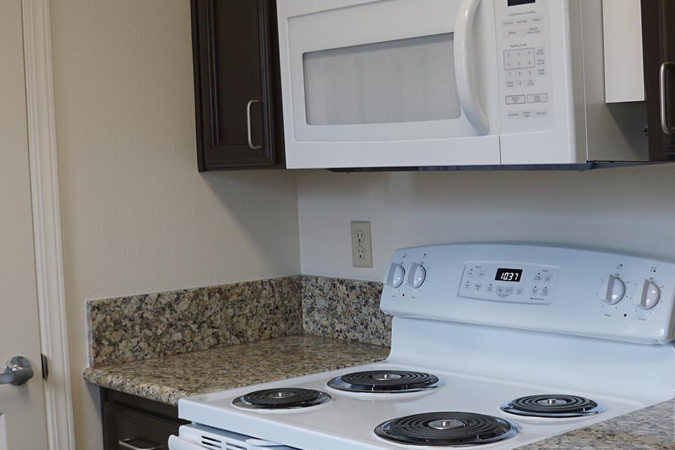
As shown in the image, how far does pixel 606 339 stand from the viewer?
2226 mm

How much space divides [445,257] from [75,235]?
873 mm

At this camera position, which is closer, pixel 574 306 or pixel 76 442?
pixel 574 306

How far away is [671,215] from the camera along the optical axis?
2253mm

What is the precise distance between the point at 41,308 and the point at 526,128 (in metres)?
1.26

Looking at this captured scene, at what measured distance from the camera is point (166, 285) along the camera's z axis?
2.86 m

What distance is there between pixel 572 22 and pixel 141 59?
48.6 inches

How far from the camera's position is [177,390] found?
242 centimetres

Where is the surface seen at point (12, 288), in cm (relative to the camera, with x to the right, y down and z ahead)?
(-74, 15, 260)

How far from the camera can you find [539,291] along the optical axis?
2.37 metres

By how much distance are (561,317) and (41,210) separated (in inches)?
47.3

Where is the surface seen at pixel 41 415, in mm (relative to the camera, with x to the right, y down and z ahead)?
(-691, 445, 2647)

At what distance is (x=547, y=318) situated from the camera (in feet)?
7.66

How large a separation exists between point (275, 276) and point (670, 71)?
57.3 inches

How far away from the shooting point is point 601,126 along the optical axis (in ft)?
6.47

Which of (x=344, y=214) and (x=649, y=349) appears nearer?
(x=649, y=349)

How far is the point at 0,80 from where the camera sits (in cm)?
255

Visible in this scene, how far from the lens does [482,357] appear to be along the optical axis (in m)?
2.49

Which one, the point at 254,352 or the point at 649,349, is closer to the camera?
the point at 649,349

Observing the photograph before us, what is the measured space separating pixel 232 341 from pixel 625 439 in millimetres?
1333

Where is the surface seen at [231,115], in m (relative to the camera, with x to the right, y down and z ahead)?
(-0.26, -0.26, 2.76)
